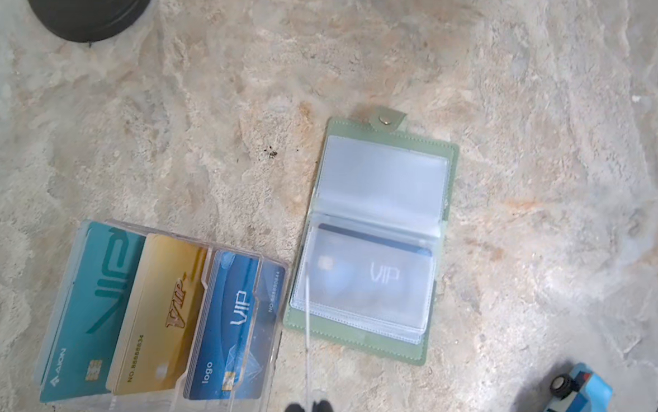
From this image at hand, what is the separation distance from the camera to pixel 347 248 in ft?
0.909

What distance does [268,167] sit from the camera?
301mm

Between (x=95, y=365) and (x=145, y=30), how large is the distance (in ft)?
0.855

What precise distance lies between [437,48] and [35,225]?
0.358 metres

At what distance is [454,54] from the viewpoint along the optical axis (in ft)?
1.074

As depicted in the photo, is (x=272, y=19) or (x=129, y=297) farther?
(x=272, y=19)

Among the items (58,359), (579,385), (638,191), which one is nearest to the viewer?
(58,359)

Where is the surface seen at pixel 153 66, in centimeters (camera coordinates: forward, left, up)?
(31.8, 15.4, 11.3)

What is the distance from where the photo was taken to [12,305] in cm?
27.3

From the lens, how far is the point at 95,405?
0.710 feet

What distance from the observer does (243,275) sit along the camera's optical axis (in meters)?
0.248

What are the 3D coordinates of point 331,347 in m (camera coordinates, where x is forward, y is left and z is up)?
(0.274, -0.001, -0.097)

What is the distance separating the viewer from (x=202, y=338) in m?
0.225

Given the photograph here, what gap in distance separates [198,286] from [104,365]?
0.225ft

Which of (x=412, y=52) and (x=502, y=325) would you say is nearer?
(x=502, y=325)

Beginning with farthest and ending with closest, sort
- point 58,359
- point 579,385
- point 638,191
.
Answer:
point 638,191
point 579,385
point 58,359

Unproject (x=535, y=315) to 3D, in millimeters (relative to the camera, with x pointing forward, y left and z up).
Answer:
(283, -150, -75)

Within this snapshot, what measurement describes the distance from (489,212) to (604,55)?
16.8cm

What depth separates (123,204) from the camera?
0.958ft

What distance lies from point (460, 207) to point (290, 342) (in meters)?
0.161

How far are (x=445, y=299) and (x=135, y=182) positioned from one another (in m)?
0.257

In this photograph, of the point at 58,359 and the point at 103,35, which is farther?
the point at 103,35

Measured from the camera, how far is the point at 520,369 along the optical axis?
0.901ft
